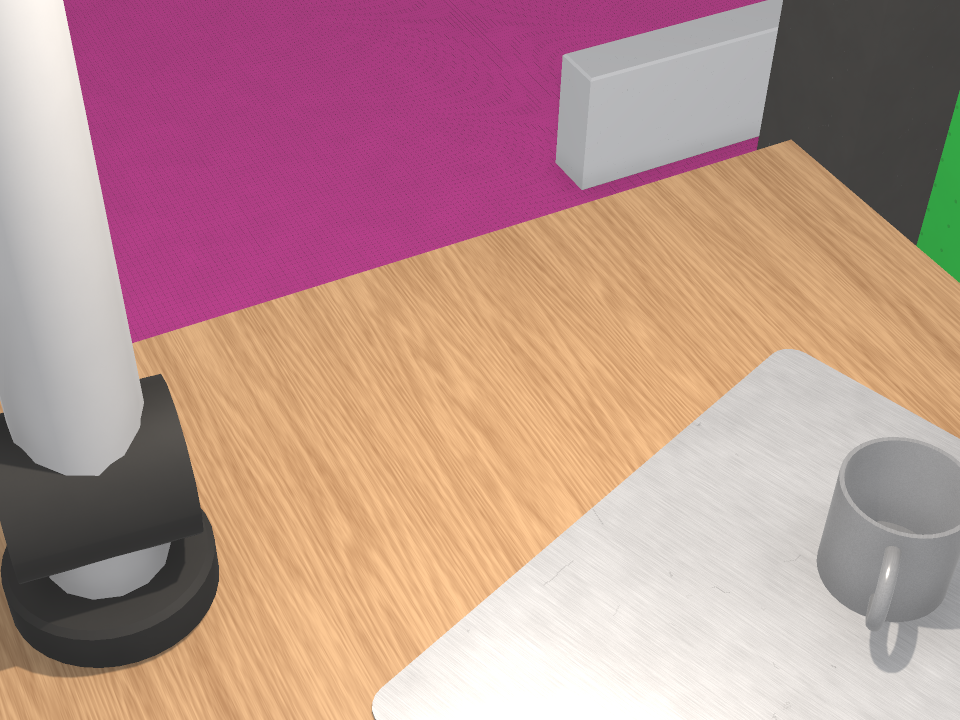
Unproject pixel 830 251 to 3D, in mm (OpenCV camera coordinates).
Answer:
(281, -87, 1193)

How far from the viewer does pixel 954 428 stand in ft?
3.439

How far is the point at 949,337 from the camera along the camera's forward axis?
1.119m

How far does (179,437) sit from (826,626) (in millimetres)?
408

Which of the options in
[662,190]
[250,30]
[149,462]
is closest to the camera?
[149,462]

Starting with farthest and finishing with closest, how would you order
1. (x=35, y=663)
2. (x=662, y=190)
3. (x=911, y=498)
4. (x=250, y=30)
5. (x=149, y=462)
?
(x=250, y=30)
(x=662, y=190)
(x=911, y=498)
(x=35, y=663)
(x=149, y=462)

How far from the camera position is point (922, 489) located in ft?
3.095

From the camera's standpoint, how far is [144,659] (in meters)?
0.885

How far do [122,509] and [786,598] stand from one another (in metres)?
0.410

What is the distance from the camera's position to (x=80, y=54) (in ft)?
9.214

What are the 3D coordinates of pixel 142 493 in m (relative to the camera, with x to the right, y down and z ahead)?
(-0.187, 0.074, 0.825)

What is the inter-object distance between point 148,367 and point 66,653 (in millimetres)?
263

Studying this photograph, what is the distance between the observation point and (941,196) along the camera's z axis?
4.816 ft

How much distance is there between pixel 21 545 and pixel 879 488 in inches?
20.71

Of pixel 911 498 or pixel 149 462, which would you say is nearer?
pixel 149 462

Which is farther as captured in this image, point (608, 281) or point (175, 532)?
point (608, 281)

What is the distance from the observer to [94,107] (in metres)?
2.678

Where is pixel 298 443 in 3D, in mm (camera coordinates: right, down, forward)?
(-125, 57, 1024)

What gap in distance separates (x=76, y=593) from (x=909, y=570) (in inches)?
19.45

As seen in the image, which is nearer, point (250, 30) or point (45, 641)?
point (45, 641)

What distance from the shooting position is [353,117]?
8.764ft

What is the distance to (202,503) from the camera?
0.982 meters

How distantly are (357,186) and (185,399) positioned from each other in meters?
1.499
